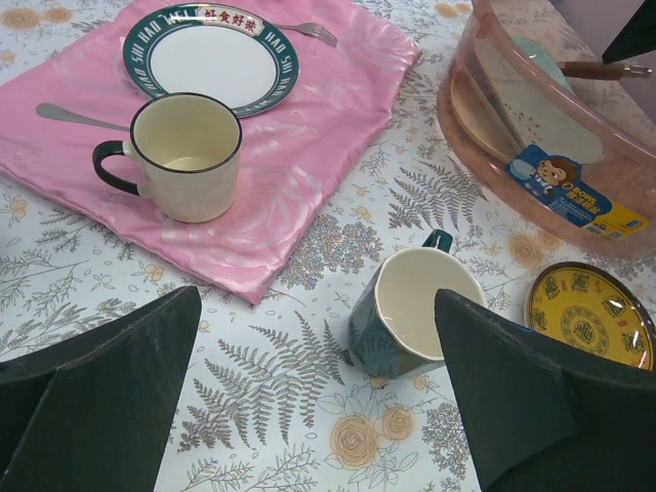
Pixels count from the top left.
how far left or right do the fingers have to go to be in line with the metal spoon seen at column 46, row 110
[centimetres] left 28.4
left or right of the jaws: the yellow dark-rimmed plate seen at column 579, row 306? right
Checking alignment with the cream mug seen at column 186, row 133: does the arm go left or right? left
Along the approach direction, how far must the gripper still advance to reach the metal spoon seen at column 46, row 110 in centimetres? 29.1
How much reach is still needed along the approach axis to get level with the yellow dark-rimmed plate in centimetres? 14.4
